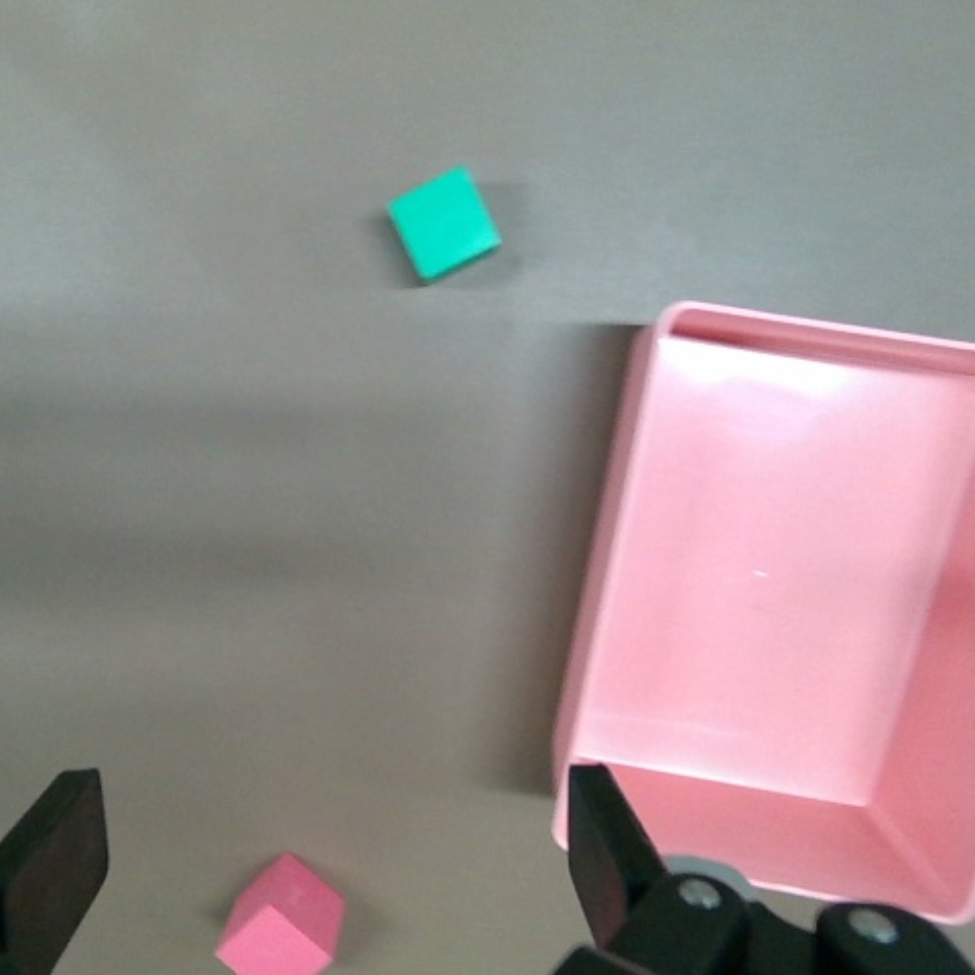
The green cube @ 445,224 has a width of 49 millimetres.
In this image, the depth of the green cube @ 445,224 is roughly 451 millimetres.
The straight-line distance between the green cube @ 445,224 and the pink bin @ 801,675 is 377 millimetres.
